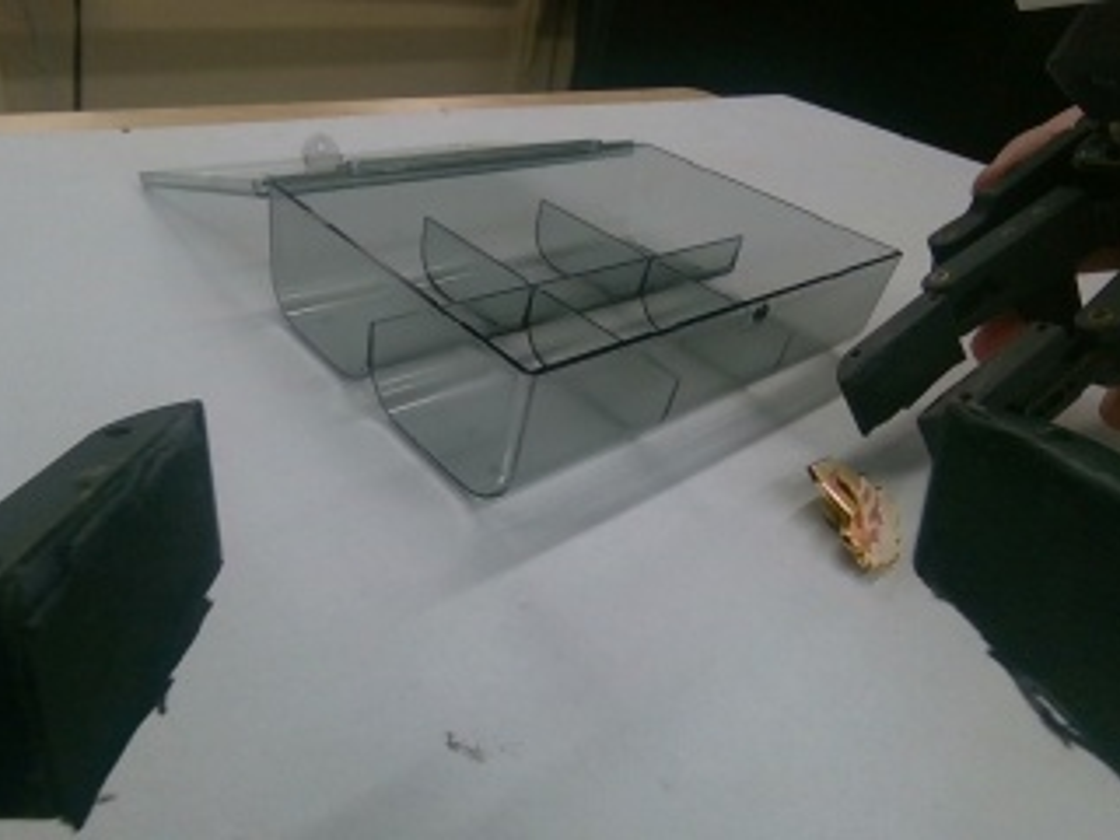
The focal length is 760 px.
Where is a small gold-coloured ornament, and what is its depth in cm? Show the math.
Position in the image: (859, 512)
Edge pixels: (827, 459), (892, 563)
Apparent size = sqrt((892 - 827)^2 + (563 - 459)^2) = 123 px
True size ≈ 3.2 cm
Depth = focal length * true size / apparent size = 760 * 3.2 / 123 = 19.8 cm
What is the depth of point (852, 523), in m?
0.201
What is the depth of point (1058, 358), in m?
0.192
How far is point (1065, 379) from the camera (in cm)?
19.4
